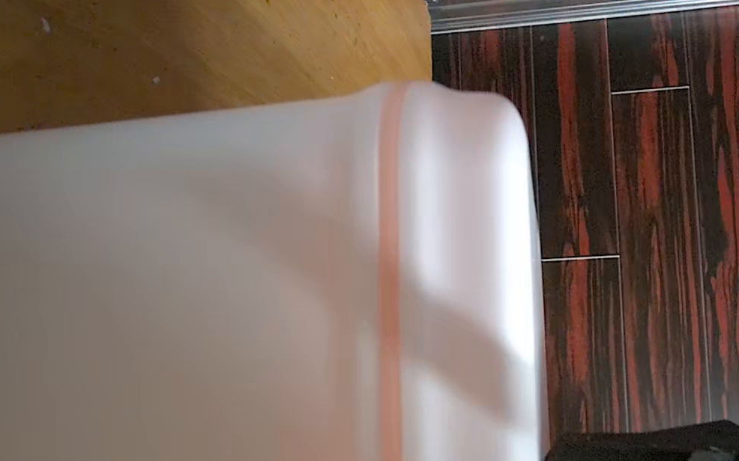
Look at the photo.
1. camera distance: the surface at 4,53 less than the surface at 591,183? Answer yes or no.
Yes.
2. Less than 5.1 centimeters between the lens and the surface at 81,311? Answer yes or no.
No.
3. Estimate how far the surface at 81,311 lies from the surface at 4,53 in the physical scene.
10.0 centimeters.
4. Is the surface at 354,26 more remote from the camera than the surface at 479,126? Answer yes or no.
Yes.
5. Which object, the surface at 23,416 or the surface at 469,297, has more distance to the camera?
The surface at 23,416.
